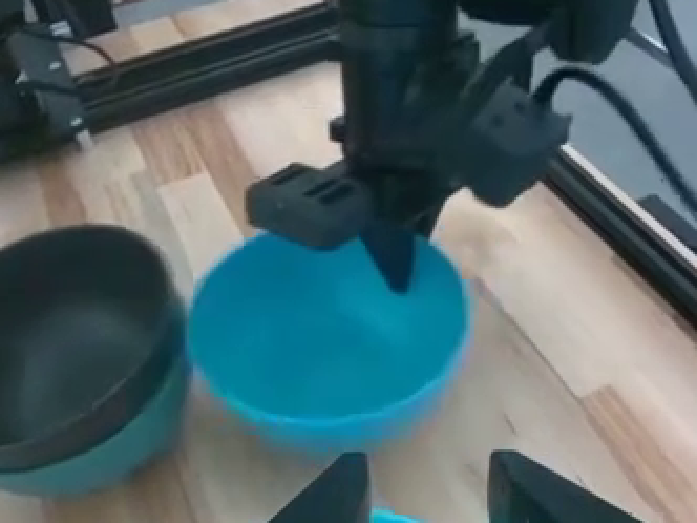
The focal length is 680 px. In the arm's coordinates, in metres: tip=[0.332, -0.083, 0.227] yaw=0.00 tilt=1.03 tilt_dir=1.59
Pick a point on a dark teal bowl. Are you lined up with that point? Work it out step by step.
Dark teal bowl: at (89, 458)
Going straight down, the gripper lands: below the picture
Offset right in the picture: about -0.150 m
Offset up in the picture: about 0.110 m
Picture right, in the arm's axes = (cos(yaw), sin(yaw)) = (cos(0.00), sin(0.00)) = (1.000, 0.000)
Picture up, in the arm's axes = (-sin(yaw), cos(yaw)) = (0.000, 1.000)
Move = offset right * picture right + offset up * picture up = -0.150 * (1.000, 0.000) + 0.110 * (0.000, 1.000) = (-0.150, 0.110) m
Target = tip + move = (0.332, -0.083) + (-0.150, 0.110) = (0.182, 0.027) m
Distance to move = sqrt((-0.150)^2 + 0.110^2) = 0.186 m
Lined up (within 0.02 m)? 0.186 >= 0.02, so no
